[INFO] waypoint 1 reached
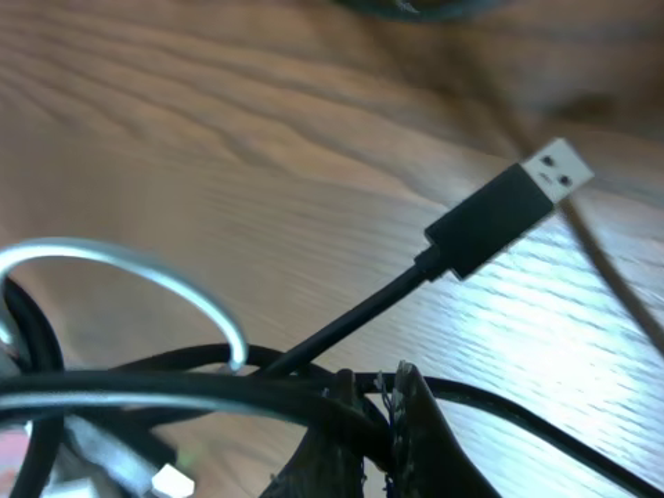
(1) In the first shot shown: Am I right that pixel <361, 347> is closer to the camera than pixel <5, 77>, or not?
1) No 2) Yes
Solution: 2
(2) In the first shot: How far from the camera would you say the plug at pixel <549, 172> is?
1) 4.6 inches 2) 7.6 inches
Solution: 1
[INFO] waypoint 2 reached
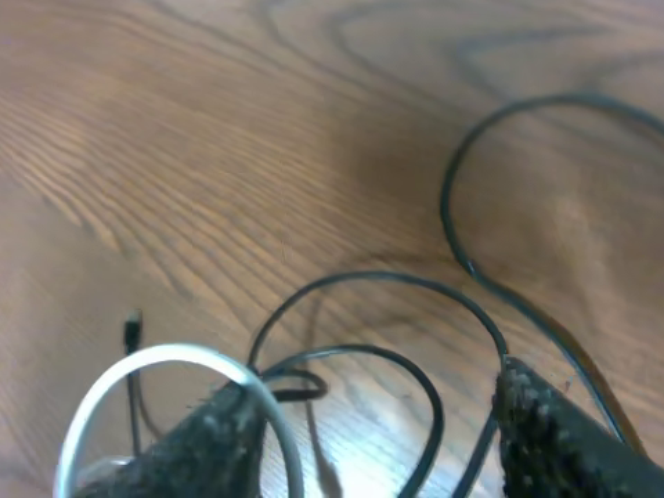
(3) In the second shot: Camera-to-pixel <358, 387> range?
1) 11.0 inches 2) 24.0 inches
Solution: 1
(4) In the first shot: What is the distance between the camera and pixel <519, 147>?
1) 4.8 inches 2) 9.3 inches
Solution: 1
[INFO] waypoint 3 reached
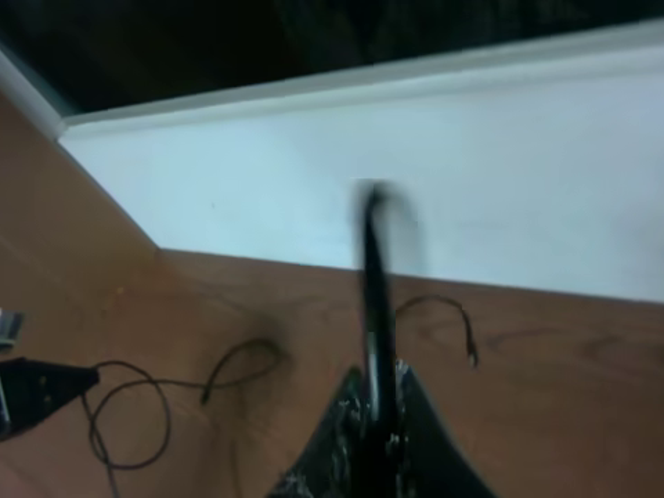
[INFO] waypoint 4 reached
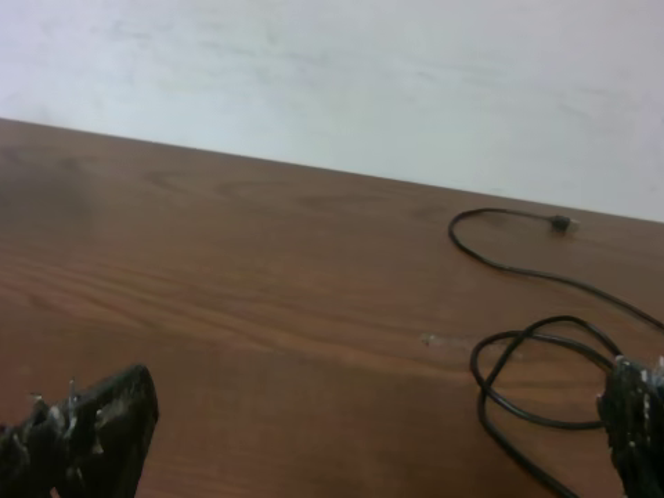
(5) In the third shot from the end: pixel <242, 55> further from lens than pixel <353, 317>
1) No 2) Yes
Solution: 2
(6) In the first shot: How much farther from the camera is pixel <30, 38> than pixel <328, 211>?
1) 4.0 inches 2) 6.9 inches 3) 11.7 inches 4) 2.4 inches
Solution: 1
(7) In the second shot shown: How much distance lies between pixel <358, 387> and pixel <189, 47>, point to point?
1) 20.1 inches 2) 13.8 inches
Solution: 2
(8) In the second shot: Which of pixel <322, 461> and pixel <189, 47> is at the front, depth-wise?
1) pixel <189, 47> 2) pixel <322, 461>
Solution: 2
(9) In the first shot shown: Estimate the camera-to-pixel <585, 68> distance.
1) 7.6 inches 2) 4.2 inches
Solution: 2
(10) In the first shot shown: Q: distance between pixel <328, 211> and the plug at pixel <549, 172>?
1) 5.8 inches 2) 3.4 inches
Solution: 2
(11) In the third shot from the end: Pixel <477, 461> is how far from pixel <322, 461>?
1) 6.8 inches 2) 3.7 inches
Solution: 2
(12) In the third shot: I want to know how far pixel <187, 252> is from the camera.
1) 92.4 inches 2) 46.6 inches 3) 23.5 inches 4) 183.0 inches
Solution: 2
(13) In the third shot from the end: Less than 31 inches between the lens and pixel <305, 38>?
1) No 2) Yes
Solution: 2
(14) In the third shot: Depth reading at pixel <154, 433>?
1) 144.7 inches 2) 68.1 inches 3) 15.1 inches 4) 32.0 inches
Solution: 4
